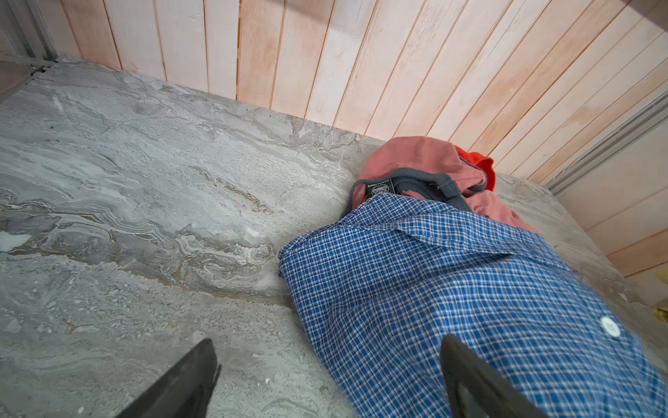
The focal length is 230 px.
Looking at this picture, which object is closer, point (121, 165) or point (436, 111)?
point (121, 165)

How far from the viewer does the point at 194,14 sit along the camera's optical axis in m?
0.359

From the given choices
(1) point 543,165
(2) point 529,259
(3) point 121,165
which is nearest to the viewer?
(2) point 529,259

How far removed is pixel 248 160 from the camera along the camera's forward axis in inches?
13.87

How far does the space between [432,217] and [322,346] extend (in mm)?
147

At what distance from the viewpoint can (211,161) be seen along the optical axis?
0.328 meters

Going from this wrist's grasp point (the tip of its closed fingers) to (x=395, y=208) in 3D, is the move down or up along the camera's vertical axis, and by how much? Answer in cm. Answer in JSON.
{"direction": "up", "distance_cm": 5.6}

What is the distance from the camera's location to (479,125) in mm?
531

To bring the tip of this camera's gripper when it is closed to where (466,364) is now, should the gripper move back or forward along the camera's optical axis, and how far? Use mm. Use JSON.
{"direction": "back", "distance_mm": 18}

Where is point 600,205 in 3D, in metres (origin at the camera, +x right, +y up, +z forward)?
(0.699, 0.020, 0.602)

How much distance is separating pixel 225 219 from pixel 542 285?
309 mm

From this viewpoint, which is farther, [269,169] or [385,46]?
[385,46]

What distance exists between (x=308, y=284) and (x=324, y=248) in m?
0.036

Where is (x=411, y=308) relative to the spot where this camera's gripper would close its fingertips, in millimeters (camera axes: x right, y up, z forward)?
(60, -14, 76)

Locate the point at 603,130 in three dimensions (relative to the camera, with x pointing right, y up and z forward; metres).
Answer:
(0.667, 0.188, 0.569)

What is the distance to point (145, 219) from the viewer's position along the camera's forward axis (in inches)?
9.92

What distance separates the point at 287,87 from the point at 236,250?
317 mm

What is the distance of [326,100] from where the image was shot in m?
0.465

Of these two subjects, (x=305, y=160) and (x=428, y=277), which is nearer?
(x=428, y=277)

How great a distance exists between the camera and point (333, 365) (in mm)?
192

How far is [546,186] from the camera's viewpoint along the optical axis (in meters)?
0.681

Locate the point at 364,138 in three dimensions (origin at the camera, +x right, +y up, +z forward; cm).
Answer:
(7.5, 14.7, 49.2)

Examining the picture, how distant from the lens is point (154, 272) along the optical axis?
0.225 m

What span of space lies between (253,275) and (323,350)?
104 mm

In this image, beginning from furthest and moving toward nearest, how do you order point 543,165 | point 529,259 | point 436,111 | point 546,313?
point 543,165, point 436,111, point 529,259, point 546,313

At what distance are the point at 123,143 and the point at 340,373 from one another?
14.18 inches

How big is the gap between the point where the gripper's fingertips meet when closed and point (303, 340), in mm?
155
